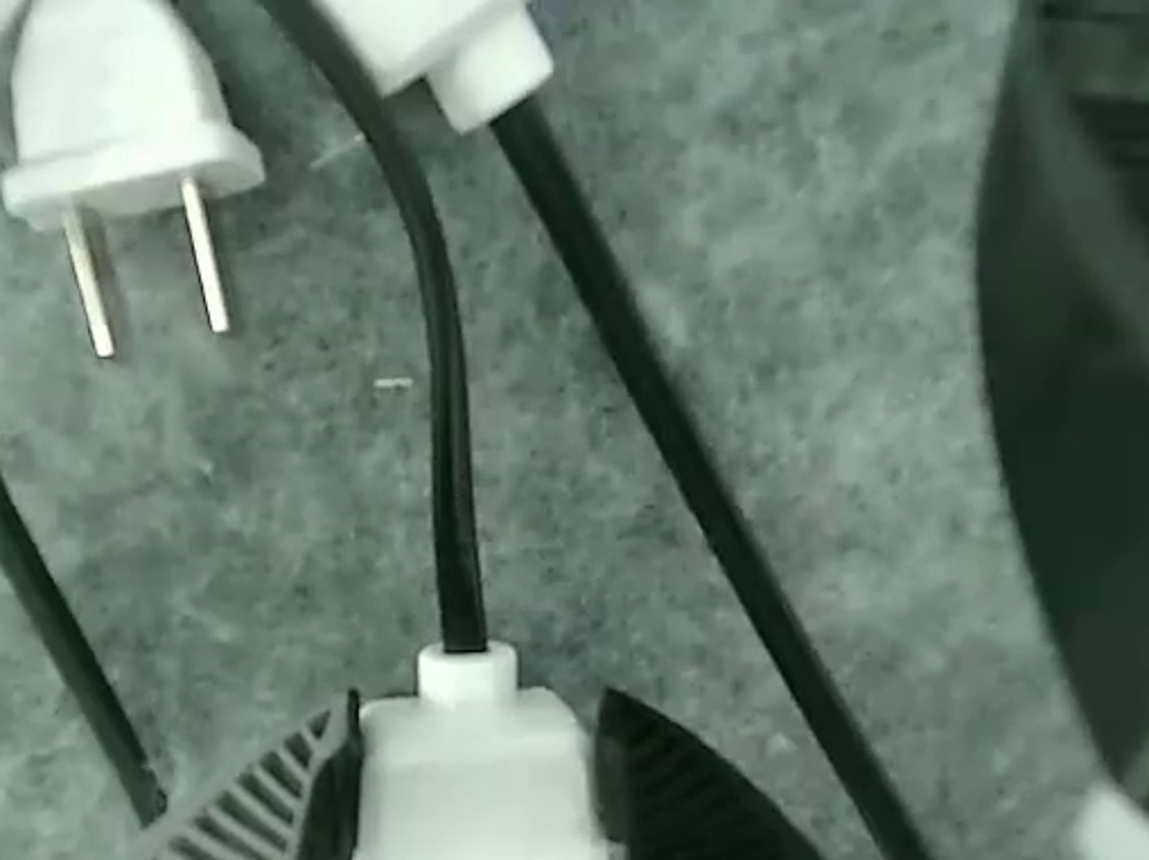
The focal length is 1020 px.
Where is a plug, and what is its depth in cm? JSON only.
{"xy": [123, 125], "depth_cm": 9.0}
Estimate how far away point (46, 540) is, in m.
0.108
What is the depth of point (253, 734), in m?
0.119
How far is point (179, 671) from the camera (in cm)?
11.5
